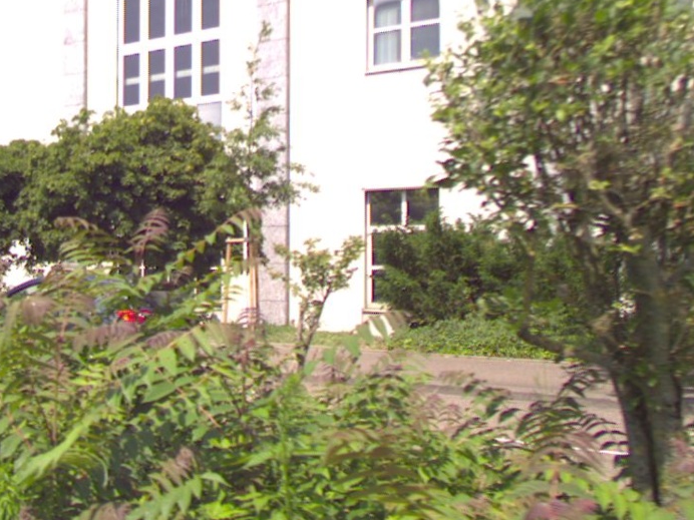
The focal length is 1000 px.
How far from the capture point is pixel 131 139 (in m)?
21.4

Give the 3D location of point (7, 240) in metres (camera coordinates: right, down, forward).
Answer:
(-8.68, -0.46, 24.85)

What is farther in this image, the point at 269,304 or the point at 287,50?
the point at 287,50

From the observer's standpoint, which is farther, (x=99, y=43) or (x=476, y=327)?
(x=99, y=43)

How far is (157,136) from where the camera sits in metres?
22.4

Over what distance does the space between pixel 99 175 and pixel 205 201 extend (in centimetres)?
247

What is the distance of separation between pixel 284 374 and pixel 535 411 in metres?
3.68

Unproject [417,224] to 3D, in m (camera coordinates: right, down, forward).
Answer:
(1.36, -0.71, 21.47)

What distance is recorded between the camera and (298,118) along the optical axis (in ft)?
90.1

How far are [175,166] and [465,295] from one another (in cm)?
708

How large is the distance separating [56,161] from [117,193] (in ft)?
6.07

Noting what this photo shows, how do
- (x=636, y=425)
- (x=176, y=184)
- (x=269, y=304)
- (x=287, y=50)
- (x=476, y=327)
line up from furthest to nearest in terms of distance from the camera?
(x=287, y=50), (x=176, y=184), (x=476, y=327), (x=636, y=425), (x=269, y=304)

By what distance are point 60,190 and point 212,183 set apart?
3.52 m

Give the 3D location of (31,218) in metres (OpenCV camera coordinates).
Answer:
(-6.89, -0.89, 21.36)

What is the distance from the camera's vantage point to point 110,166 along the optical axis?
20.4 metres

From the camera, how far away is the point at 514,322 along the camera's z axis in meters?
18.6

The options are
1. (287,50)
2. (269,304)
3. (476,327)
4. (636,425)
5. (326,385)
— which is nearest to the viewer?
(269,304)

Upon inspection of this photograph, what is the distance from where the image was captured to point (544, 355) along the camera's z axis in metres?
16.1

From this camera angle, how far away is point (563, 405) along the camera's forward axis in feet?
42.0

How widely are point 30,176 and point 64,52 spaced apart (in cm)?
1014

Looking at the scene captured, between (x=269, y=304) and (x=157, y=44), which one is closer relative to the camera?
(x=269, y=304)

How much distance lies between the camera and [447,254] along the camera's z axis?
62.9ft

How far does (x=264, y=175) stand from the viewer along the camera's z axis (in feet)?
66.0
